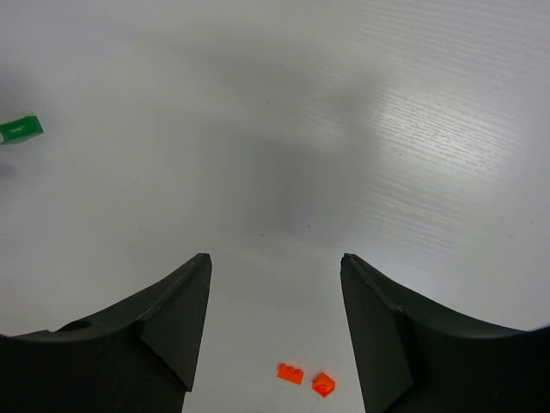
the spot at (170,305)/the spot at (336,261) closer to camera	The spot at (170,305)
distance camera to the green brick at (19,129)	298 millimetres
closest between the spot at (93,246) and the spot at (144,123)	The spot at (144,123)
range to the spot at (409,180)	253 millimetres
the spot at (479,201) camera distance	247 millimetres
